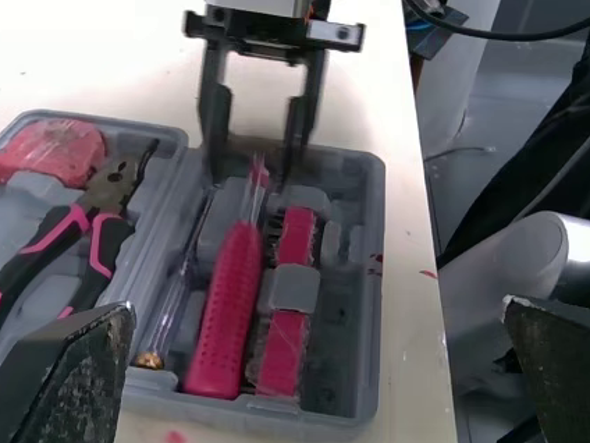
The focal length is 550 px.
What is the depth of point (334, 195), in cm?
32.7
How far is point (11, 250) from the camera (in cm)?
27.3
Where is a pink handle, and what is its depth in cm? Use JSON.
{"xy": [214, 374], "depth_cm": 22.3}
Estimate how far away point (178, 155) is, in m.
0.327
